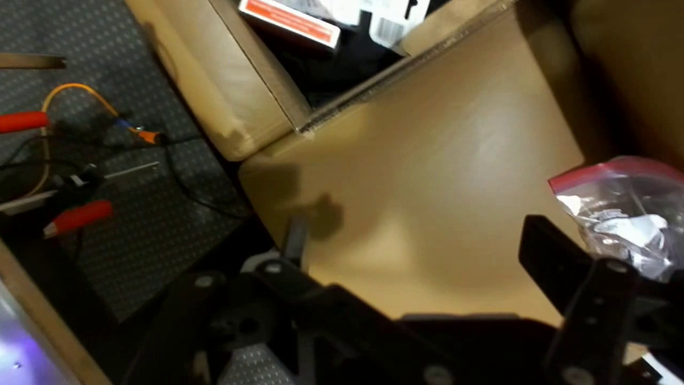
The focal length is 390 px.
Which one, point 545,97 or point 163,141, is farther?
point 163,141

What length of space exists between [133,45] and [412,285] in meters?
0.946

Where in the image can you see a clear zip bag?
(636, 214)

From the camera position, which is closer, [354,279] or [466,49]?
[466,49]

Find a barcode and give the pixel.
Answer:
(389, 31)

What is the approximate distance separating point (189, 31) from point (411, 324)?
555mm

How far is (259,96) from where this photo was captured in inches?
21.76

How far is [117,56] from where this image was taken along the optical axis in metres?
1.039

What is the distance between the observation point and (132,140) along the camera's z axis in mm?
1092

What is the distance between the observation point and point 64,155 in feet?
3.735

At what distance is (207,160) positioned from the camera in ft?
3.512

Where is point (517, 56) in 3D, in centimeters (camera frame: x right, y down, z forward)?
(22.0, -17.3, 49.8)

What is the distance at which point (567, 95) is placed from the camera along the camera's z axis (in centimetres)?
50.2

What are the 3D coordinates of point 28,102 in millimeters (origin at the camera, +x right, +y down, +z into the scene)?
(-897, -258, 1116)

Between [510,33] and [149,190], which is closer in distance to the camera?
[510,33]

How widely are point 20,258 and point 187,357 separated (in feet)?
1.209

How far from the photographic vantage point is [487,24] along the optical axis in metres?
0.500

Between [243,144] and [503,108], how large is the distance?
14.31 inches

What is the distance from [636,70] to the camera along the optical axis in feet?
1.396
